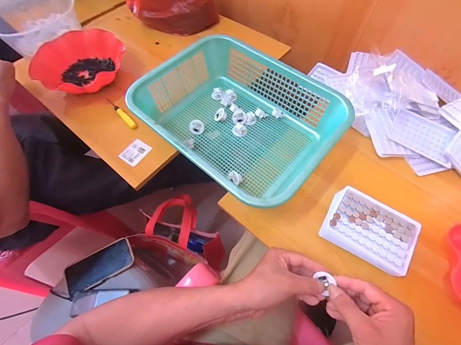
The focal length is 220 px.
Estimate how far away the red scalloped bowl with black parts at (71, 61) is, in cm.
61.2
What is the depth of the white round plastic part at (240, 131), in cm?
51.6
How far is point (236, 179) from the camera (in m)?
0.445
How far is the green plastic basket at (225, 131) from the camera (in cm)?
48.1
